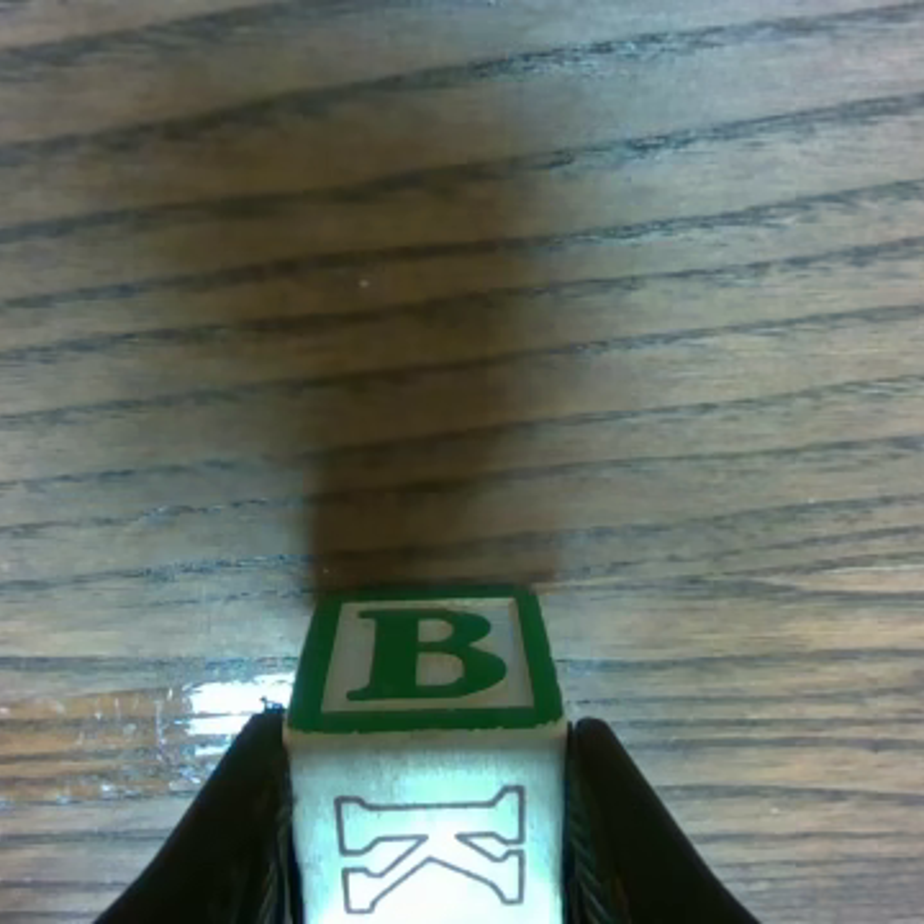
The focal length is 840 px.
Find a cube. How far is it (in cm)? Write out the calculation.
Position in the image: (424, 722)
Edges: (291, 755), (563, 755)
Size in the image = 563 - 291 = 272 px
True size: about 2.7 cm
Depth = focal length * true size / size in the image = 840 * 2.7 / 272 = 8.3 cm
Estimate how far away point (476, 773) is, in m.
0.082
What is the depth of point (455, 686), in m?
0.088
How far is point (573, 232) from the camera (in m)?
0.098
